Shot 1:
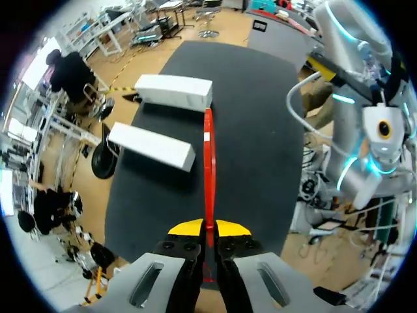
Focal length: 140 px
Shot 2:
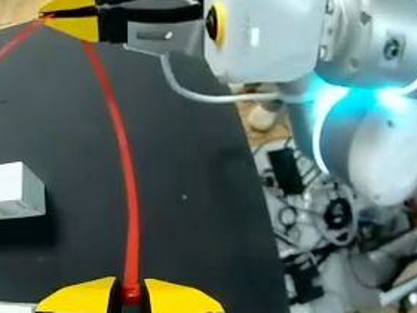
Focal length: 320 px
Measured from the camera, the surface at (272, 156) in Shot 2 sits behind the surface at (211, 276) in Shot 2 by 85.7 cm.
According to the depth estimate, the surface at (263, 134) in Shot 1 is 46.7 cm from the camera.
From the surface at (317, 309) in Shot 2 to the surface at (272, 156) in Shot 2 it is 67.6 cm.
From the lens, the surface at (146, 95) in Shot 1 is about 44.3 cm away.
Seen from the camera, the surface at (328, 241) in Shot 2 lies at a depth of 121.3 cm.
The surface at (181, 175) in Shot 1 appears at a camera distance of 43.7 cm.
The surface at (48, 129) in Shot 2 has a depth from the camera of 56.7 cm.
